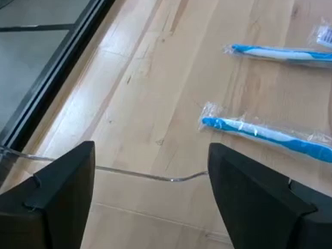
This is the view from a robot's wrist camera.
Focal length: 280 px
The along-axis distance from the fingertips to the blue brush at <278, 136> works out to 11.0cm.
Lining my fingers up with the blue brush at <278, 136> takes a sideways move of 11.5cm right.
